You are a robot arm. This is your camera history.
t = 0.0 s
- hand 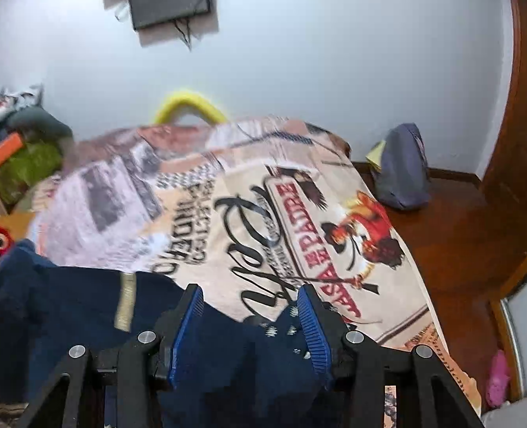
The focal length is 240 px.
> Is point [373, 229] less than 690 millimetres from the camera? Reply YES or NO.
YES
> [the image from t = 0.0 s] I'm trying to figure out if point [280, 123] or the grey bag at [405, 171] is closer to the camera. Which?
point [280, 123]
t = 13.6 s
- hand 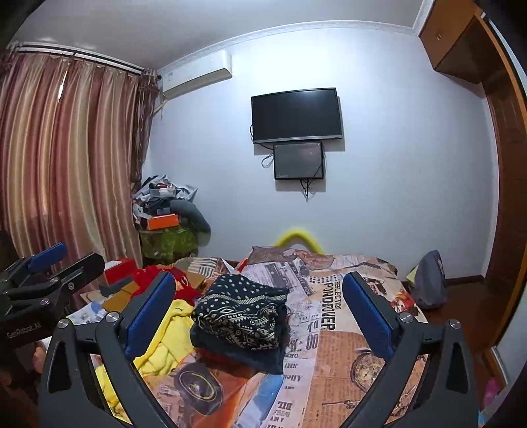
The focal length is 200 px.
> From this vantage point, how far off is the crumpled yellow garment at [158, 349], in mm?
423 millimetres
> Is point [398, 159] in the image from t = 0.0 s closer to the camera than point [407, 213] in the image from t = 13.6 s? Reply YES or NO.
YES
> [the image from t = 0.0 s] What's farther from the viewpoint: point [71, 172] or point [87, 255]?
point [71, 172]
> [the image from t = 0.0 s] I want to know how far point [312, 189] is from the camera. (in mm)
431 millimetres
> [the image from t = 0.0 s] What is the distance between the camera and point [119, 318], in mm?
196 millimetres
